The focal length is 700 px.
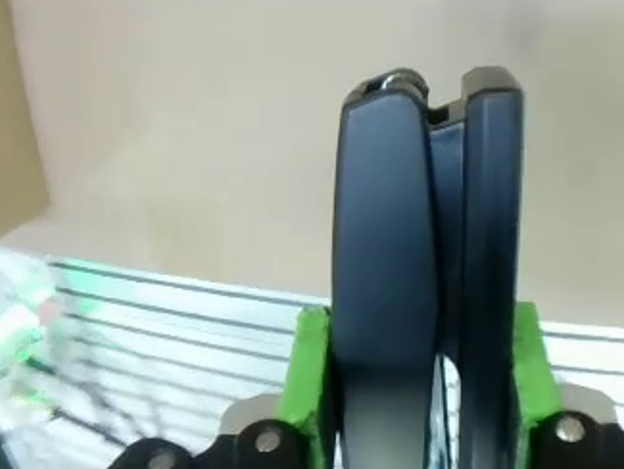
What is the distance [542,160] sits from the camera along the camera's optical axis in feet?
0.913

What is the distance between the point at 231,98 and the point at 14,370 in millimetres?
481

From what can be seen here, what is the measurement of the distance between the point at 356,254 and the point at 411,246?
0.010 m

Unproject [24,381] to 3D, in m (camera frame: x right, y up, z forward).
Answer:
(-0.302, -0.156, 0.674)

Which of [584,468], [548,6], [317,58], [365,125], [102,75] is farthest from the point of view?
[102,75]

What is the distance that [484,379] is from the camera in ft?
0.420

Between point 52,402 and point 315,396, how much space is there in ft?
2.123

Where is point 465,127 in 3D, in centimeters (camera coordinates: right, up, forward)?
(2.6, 1.8, 11.5)

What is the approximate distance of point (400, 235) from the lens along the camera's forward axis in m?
0.122

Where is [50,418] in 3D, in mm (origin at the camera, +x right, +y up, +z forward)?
(-281, -199, 693)

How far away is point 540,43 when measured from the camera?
0.840 ft

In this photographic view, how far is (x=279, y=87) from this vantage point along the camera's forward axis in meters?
0.311

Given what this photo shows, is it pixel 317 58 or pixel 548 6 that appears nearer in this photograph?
pixel 548 6

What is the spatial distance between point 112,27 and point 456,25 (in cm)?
17.6

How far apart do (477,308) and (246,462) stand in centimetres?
5.0

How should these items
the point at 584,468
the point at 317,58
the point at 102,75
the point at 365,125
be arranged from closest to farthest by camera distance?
the point at 584,468
the point at 365,125
the point at 317,58
the point at 102,75

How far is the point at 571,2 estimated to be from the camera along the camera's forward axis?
0.244 m

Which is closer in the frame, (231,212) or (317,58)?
(317,58)

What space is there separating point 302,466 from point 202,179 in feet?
0.855

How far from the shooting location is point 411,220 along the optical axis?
0.396 ft

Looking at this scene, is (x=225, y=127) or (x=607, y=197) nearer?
(x=607, y=197)

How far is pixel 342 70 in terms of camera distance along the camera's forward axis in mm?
295

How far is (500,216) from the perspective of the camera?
0.382 ft
